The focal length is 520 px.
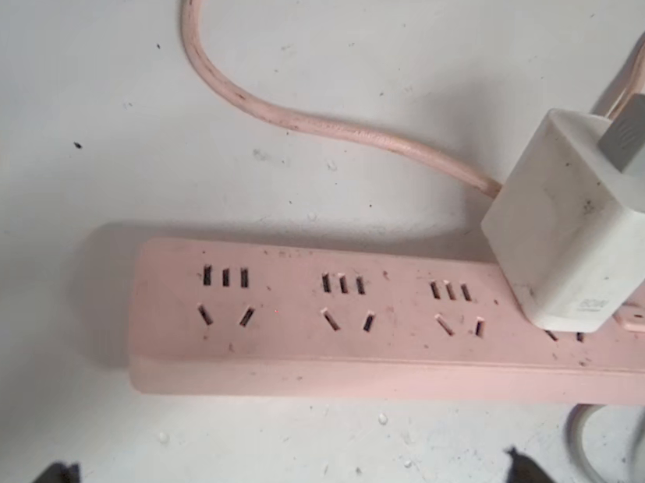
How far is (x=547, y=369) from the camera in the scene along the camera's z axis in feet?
0.646

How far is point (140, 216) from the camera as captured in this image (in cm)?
20.1

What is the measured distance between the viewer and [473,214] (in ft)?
0.806

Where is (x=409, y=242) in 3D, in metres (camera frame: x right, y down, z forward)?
(0.036, -0.001, 0.234)

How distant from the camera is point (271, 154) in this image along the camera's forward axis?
0.730 ft

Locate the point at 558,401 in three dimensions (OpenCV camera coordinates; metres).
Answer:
(0.091, 0.057, 0.220)

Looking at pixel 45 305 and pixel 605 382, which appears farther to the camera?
pixel 605 382

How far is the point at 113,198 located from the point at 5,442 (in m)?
0.086

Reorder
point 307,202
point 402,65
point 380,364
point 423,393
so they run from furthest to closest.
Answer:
point 402,65 → point 307,202 → point 423,393 → point 380,364

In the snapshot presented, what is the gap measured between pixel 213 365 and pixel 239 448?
0.164 ft

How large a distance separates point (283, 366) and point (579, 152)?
0.391 ft

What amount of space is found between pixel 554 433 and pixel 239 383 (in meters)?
0.144

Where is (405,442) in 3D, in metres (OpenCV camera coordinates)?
(0.031, 0.072, 0.217)

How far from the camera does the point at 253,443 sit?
7.85 inches

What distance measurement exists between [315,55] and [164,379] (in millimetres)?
150

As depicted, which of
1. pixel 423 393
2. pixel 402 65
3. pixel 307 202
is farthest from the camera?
pixel 402 65

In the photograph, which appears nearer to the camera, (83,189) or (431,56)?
(83,189)

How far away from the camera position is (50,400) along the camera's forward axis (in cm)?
18.1

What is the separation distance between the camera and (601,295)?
0.192 meters

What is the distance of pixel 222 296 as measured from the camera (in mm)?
174

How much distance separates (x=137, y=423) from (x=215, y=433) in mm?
28

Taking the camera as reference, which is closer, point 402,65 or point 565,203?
point 565,203

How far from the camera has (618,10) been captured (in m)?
0.309
